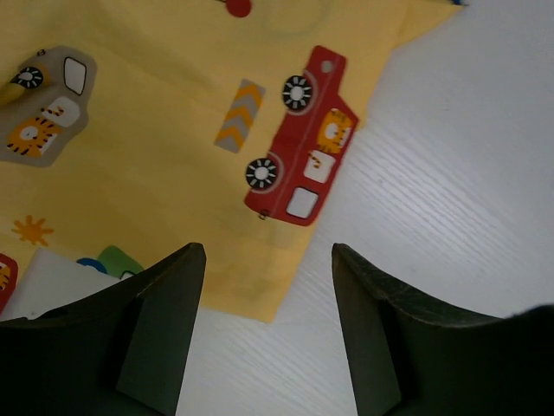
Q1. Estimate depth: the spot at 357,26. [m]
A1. 0.189m

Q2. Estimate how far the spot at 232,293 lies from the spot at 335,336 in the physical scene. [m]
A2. 0.084m

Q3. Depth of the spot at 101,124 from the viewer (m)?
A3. 0.191m

